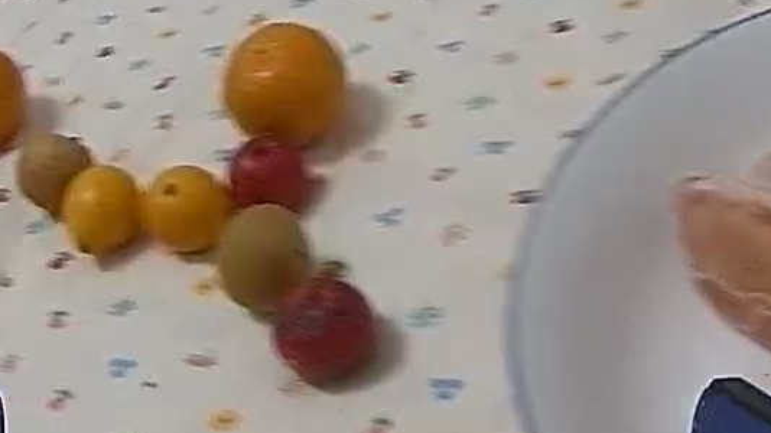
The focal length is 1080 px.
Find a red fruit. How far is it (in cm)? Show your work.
Position in the image: (324, 325)
Edges: (290, 294), (367, 372)
Span in pixels = √((367 − 290)² + (372 − 294)²) = 110 px
Actual span ≈ 2.7 cm
Depth = focal length × actual span ÷ span in pixels = 1080 × 2.7 ÷ 110 = 26.5 cm
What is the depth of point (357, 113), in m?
0.348
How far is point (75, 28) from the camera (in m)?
0.444
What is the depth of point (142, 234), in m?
0.325
